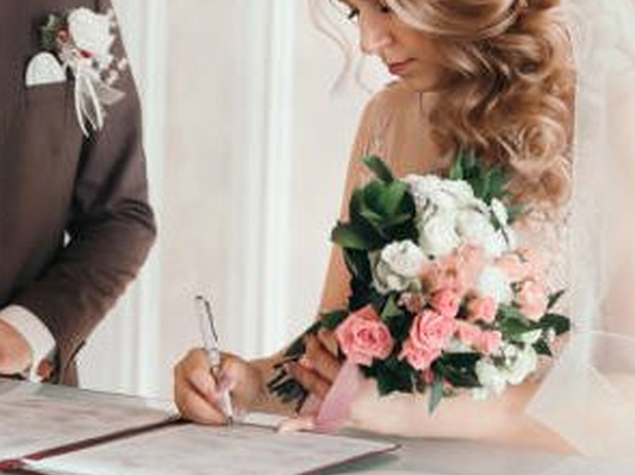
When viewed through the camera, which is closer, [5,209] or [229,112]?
[5,209]

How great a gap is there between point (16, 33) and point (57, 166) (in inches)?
13.2

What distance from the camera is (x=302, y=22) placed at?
500 cm

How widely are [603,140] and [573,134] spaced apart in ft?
0.69

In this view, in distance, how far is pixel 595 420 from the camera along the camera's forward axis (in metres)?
2.36

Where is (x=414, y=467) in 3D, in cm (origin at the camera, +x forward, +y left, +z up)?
(216, -14, -32)

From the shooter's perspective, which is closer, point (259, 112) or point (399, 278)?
point (399, 278)

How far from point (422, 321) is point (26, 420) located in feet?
2.21

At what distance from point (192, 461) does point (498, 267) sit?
516 millimetres

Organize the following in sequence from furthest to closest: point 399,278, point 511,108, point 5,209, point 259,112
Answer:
point 259,112 → point 5,209 → point 511,108 → point 399,278

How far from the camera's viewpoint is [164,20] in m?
5.23

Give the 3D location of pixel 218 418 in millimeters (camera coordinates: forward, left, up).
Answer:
(2441, 155, -283)

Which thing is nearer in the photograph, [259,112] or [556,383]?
[556,383]

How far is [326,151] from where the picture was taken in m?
4.99

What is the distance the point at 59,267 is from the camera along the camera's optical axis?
3.73 m

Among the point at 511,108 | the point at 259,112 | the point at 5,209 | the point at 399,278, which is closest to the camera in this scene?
the point at 399,278

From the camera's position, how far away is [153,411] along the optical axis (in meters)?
2.55

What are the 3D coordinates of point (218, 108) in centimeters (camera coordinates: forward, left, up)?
(517, 33, 43)

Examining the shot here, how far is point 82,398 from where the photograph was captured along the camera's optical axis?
268 centimetres

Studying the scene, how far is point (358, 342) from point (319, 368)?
181 millimetres

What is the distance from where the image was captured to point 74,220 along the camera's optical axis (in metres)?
3.91

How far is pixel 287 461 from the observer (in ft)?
6.98

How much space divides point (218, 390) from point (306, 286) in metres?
2.59
